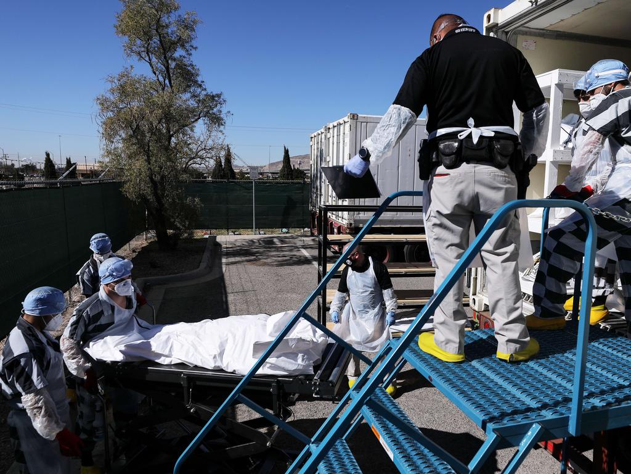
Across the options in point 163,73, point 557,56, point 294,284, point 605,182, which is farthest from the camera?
point 163,73

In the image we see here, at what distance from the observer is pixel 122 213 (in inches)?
506

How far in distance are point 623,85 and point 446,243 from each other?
1.43 meters

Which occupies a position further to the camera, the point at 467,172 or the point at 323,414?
the point at 323,414

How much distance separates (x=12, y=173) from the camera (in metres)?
35.7

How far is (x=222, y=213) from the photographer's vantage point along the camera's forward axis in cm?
1716

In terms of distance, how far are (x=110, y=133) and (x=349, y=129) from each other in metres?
5.72

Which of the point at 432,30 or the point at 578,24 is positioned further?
the point at 578,24

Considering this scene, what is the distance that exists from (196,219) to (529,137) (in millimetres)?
11375

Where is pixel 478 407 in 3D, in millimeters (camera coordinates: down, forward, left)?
(638, 1713, -610)

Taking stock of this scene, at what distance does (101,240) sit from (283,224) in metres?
12.7

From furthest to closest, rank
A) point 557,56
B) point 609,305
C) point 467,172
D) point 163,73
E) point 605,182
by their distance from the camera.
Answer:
1. point 163,73
2. point 557,56
3. point 609,305
4. point 605,182
5. point 467,172

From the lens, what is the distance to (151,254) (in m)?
12.0

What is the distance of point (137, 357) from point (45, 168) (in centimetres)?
4134

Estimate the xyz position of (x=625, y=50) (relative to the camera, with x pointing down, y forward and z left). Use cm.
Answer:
(-206, 505, -343)

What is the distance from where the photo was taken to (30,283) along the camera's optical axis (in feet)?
20.6

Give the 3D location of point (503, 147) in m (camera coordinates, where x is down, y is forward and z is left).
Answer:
(-0.41, 2.09, -0.86)

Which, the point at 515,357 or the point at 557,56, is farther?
the point at 557,56

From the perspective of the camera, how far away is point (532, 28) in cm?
445

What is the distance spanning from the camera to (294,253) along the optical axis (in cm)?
1332

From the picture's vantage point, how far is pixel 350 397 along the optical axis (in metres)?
2.45

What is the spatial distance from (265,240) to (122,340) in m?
12.8

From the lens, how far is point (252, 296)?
27.9ft
